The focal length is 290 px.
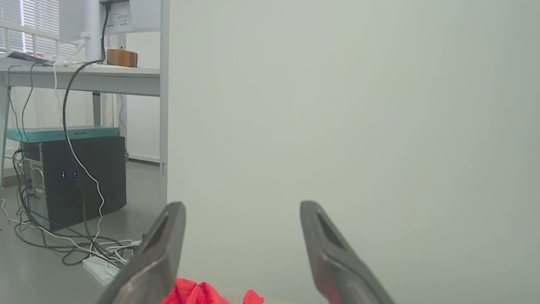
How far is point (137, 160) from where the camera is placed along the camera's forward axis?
2.535 m

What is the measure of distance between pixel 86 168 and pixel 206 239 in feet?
3.035

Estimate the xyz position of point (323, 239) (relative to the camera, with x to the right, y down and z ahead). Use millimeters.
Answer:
(16, 26, 84)

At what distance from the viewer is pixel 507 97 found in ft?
1.942

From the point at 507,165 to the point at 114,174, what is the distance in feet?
5.273

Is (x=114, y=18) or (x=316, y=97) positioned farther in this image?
(x=114, y=18)

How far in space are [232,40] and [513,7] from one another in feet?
1.837

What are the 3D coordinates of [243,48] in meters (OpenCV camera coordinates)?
(-0.061, -0.245, 0.726)

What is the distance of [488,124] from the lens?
603 mm

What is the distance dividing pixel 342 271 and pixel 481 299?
0.767 meters

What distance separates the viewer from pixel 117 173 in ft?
5.063

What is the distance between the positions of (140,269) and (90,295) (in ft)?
3.619

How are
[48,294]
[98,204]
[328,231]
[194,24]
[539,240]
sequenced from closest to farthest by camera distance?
[328,231], [539,240], [194,24], [48,294], [98,204]

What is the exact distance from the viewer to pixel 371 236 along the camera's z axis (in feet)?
2.227

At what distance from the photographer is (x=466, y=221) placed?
62.3 centimetres

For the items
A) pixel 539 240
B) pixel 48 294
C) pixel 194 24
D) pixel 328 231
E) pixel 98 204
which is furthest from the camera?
pixel 98 204

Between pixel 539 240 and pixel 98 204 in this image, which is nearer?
pixel 539 240

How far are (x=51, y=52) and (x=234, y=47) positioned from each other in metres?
1.965

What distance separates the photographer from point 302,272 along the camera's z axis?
2.388 feet

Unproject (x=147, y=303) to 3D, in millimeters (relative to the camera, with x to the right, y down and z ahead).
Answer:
(-30, 37, 66)

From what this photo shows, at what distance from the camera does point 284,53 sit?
0.702 meters

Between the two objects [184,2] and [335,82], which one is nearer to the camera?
[335,82]

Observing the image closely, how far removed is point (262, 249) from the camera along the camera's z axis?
2.480ft
